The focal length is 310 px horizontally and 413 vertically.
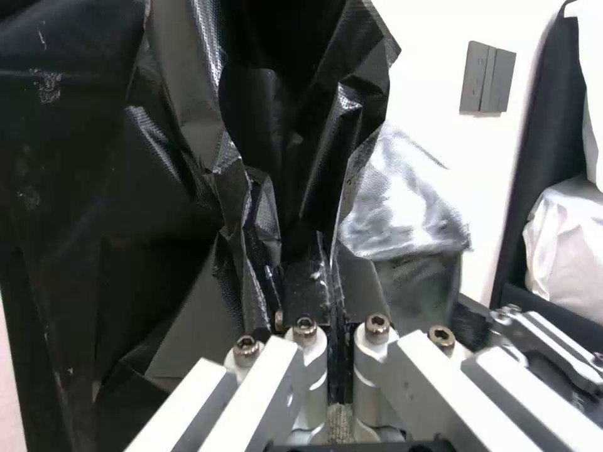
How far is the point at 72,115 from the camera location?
0.21 m

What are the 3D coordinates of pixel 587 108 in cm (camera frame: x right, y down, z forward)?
(64.0, -20.1, 67.9)

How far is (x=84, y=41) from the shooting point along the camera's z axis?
0.21m

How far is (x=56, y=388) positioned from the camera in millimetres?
260

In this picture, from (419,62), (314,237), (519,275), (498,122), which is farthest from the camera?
(519,275)

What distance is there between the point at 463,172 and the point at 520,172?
0.24 meters

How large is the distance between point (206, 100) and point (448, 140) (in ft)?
1.74

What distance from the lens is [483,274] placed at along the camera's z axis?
2.519 ft

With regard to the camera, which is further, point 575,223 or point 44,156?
point 575,223

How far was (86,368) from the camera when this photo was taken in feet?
0.85

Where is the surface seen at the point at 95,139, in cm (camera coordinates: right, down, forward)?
(-15.3, -4.9, 22.5)

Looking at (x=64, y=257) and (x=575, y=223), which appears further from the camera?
(x=575, y=223)

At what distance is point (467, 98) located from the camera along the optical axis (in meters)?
0.55

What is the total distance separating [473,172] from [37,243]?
27.01 inches

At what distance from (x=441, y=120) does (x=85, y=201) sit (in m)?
0.52

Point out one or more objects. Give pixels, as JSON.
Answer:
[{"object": "crumpled glossy black plastic bag", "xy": [188, 157]}]

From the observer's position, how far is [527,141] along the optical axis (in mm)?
713

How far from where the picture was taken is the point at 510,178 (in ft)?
2.41
